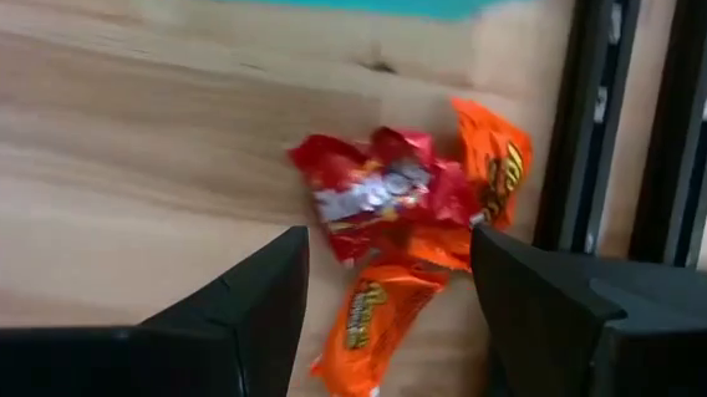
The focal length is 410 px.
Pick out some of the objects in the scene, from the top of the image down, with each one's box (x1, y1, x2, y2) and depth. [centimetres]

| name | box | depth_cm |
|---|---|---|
| orange candy wrapper | [406, 98, 533, 270] | 17.6 |
| red candy wrapper | [289, 127, 478, 266] | 17.0 |
| orange candy wrapper | [311, 253, 448, 397] | 18.3 |

